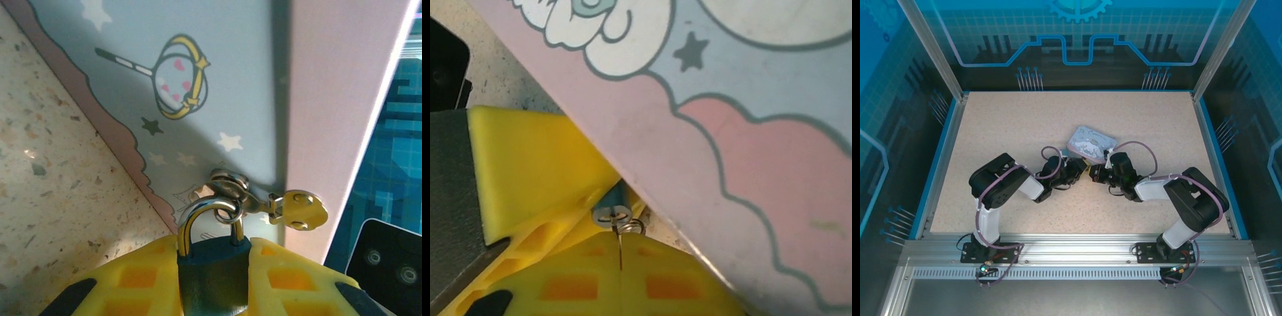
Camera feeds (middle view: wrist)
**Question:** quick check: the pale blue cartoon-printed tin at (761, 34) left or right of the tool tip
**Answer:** right

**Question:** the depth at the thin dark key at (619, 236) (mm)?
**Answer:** 88 mm

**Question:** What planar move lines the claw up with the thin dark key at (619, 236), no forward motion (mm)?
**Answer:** left: 1 mm, up: 7 mm

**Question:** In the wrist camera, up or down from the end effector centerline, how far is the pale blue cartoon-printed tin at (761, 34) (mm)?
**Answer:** up: 61 mm

